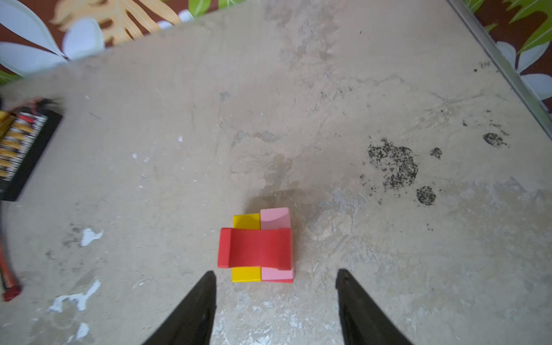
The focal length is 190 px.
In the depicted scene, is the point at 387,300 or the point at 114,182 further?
the point at 114,182

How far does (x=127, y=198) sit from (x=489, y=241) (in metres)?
0.410

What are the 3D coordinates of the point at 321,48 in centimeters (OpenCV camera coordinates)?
(6.8, -16.8, 28.4)

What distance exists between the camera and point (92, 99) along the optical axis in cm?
33.1

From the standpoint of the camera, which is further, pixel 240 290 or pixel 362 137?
pixel 362 137

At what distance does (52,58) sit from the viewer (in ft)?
1.297

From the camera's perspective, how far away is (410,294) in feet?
0.594

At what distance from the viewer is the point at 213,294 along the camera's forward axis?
0.091 m

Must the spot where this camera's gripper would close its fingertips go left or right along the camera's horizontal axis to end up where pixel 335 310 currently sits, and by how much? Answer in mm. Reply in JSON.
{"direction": "right", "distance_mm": 59}

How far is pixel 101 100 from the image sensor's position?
32.6 cm

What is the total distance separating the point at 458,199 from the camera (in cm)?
19.8

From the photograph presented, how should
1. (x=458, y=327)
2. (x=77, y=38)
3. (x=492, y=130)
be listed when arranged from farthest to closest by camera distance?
(x=77, y=38)
(x=492, y=130)
(x=458, y=327)

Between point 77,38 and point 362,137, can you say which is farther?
point 77,38

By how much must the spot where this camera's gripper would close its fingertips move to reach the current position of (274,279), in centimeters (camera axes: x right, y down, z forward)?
(0.1, 4.1, 8.2)

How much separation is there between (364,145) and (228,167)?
0.168 m

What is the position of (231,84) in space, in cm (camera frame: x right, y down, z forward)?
(-6.5, -12.2, 29.1)

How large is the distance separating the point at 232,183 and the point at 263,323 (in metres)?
0.142

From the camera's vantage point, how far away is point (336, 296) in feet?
0.622

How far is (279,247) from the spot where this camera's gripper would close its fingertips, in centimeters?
7.5

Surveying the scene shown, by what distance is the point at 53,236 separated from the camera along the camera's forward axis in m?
0.261

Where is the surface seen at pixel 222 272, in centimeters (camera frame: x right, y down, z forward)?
(-5.8, 10.4, 21.3)

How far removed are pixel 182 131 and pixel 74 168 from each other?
0.575 feet

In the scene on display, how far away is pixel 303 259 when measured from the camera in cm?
20.4

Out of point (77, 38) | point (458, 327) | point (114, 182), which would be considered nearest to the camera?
point (458, 327)

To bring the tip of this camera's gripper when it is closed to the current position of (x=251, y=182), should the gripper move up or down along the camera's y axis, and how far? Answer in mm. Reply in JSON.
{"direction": "up", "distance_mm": 38}

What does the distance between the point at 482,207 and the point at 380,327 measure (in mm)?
218

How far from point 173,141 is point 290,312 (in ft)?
0.818
